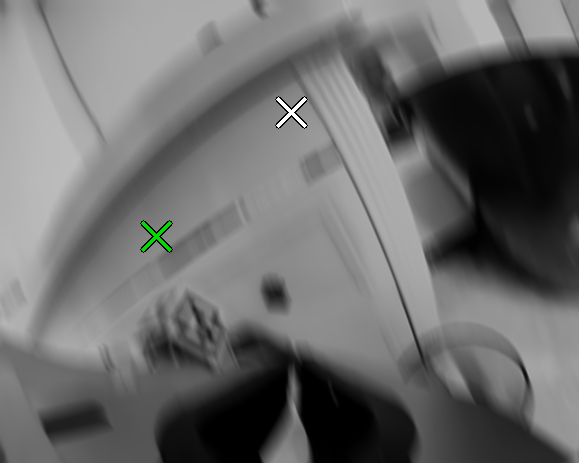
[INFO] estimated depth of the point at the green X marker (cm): 21.5
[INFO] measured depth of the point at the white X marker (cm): 18.3
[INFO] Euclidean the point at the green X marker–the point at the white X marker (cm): 19.5
